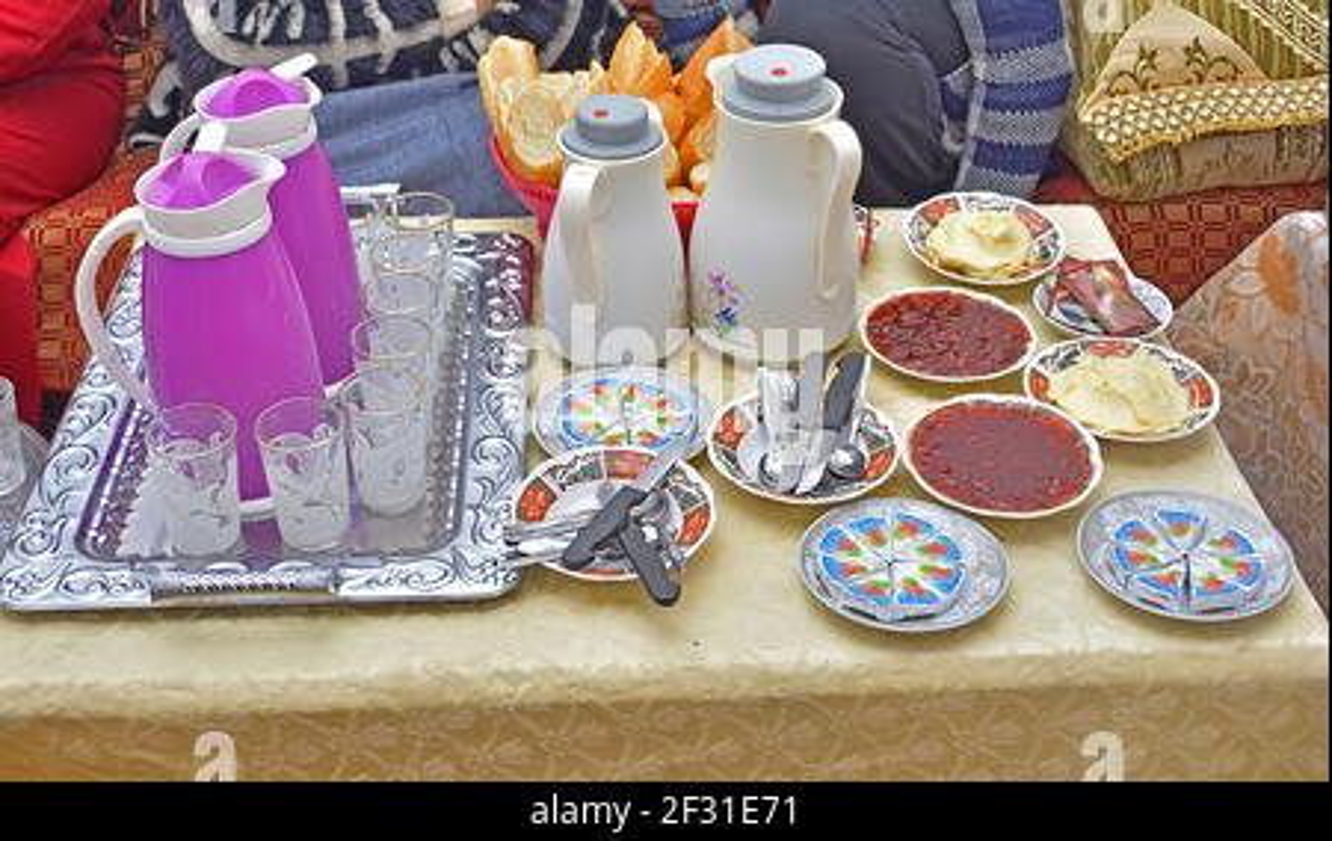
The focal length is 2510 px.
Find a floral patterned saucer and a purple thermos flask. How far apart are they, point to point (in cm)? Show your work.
Floral patterned saucer: at (1185, 555), depth ≈ 198.4 cm
Purple thermos flask: at (208, 297), depth ≈ 194.5 cm
Offset in the image plane ≈ 79.2 cm
Depth offset = 198.4 - 194.5 = 3.9 cm
Straight-line distance = √(offset in the image plane² + depth offset²) = √(79.2² + 3.9²) = 79.3 cm
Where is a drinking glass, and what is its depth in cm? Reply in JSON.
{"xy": [306, 472], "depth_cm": 196.3}
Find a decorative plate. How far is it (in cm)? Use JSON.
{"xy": [904, 567], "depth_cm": 198.4}
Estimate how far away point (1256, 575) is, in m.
1.964
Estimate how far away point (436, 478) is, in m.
2.082
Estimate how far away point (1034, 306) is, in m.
2.318
